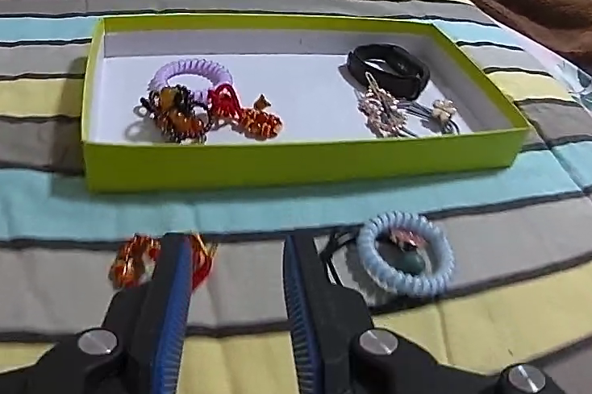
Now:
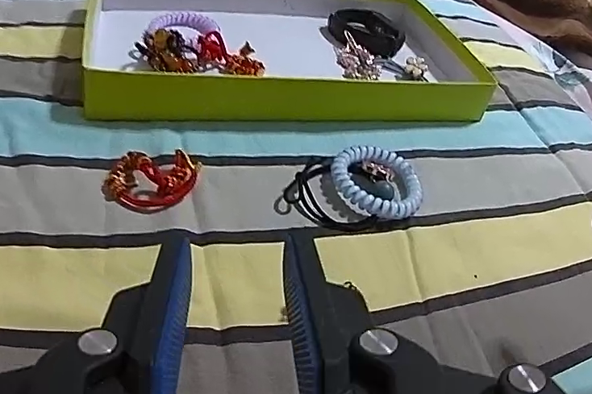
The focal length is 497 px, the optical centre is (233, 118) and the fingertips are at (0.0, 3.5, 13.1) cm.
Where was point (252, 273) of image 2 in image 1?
[272, 364]
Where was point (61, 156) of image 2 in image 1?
[64, 239]
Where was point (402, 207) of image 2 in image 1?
[434, 283]
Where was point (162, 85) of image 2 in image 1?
[171, 156]
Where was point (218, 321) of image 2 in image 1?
out of view
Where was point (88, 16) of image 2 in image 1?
[88, 72]
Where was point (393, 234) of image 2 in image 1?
[424, 311]
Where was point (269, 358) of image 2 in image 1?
out of view
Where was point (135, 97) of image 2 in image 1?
[141, 169]
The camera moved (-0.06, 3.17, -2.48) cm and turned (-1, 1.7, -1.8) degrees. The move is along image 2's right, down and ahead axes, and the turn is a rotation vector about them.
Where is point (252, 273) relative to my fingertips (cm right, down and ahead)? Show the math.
In image 1: (272, 364)
Lens distortion: too large to triangulate
Depth ≈ 21.2 cm
Right of the camera ≈ 0.9 cm
Down from the camera ≈ 6.8 cm
From the fingertips = (right, down, depth) - fingertips = (0.9, 6.8, 21.2) - (0.0, 3.5, 13.1) = (0.9, 3.3, 8.1) cm
Between the fingers? no
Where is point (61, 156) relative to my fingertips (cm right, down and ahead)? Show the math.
In image 1: (64, 239)
Lens distortion: too large to triangulate
Depth ≈ 25.0 cm
Right of the camera ≈ -9.0 cm
Down from the camera ≈ 2.0 cm
From the fingertips = (right, down, depth) - fingertips = (-9.0, 2.0, 25.0) - (0.0, 3.5, 13.1) = (-9.0, -1.5, 11.9) cm
Between the fingers? no
